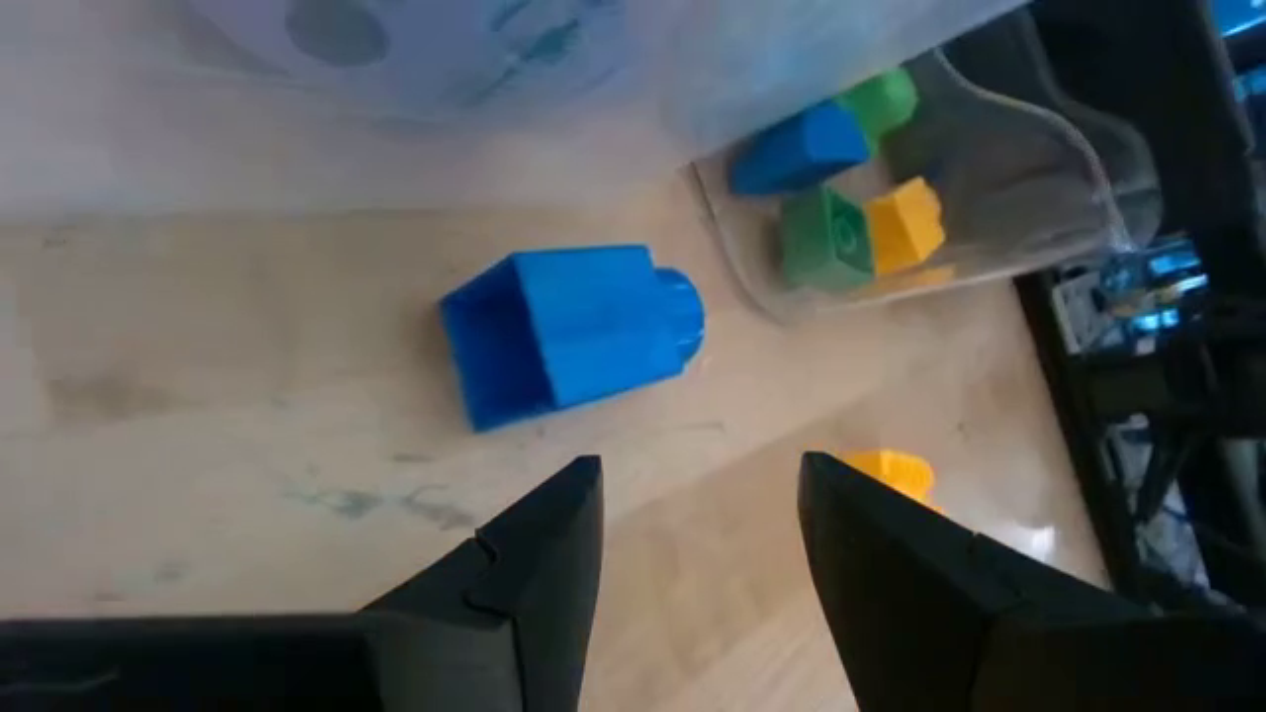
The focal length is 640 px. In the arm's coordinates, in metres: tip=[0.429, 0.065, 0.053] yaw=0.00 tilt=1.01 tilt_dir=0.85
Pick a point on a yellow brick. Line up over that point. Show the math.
Yellow brick: pixel (903, 214)
Going straight down, the gripper lands at: (520, 501)
Gap right in the image ≈ 0.143 m
Gap up in the image ≈ 0.122 m
Image right, in the arm's axes = (cos(yaw), sin(yaw)) = (cos(0.00), sin(0.00)) = (1.000, 0.000)
Image up, in the arm's axes = (-sin(yaw), cos(yaw)) = (0.000, 1.000)
Move = gap right × image right + gap up × image up = 0.143 × (1.000, 0.000) + 0.122 × (0.000, 1.000) = (0.143, 0.122) m
Target = tip + move = (0.429, 0.065) + (0.143, 0.122) = (0.572, 0.187) m
Length of the move = √(0.143² + 0.122²) = 0.188 m
Lined up before moving (within 0.02 m)? 0.188 ≥ 0.02, so no
